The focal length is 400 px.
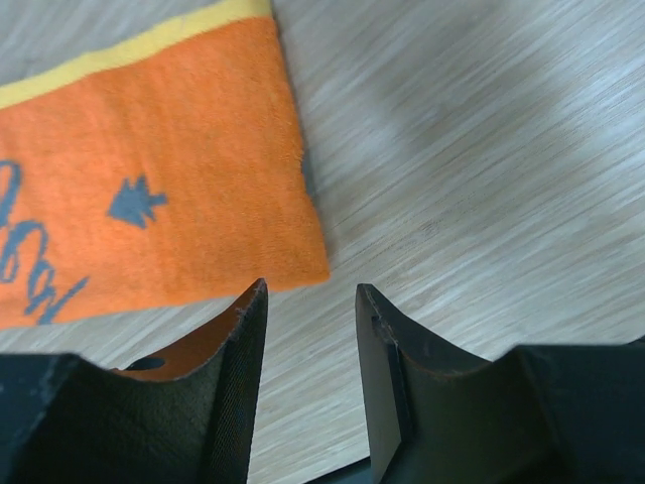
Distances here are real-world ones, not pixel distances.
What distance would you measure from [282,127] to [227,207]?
4.6cm

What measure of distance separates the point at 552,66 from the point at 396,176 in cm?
7.4

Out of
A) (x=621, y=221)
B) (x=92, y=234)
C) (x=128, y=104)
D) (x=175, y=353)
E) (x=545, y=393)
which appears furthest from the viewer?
(x=92, y=234)

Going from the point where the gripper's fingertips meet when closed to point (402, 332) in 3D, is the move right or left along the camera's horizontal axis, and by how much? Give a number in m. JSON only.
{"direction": "right", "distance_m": 0.022}

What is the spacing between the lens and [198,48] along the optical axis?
17.0 centimetres

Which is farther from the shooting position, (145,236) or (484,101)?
(145,236)

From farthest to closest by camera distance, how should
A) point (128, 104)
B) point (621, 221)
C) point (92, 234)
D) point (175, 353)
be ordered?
1. point (92, 234)
2. point (128, 104)
3. point (621, 221)
4. point (175, 353)

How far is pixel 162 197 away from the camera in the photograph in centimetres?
19.4

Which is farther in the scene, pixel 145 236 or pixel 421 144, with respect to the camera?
pixel 145 236

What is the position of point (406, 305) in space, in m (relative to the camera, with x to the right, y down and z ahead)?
(0.041, 0.030, 0.194)

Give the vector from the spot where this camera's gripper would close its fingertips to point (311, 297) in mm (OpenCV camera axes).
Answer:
(-3, 10, 56)

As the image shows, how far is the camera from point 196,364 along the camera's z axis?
0.241 ft

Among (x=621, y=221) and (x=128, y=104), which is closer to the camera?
(x=621, y=221)

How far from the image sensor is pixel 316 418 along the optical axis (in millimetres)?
224

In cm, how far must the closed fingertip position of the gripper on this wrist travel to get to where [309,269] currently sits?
3.7

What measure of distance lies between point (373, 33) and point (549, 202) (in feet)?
0.340

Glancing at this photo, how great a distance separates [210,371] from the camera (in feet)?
0.226

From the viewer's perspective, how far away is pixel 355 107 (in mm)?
176

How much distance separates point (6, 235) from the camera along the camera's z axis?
0.224m

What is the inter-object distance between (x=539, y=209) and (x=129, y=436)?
17.3 centimetres

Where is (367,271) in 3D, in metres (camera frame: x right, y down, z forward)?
(0.021, 0.013, 0.194)

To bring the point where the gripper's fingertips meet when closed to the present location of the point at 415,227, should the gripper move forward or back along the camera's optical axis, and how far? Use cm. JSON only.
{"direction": "forward", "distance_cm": 3.4}

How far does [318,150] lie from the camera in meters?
0.185

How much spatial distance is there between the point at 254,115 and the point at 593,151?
0.465ft

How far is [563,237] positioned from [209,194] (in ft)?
0.525

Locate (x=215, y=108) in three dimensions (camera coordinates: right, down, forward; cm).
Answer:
(-4.9, -6.1, 17.7)

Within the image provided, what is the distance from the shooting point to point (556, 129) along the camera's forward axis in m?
0.159
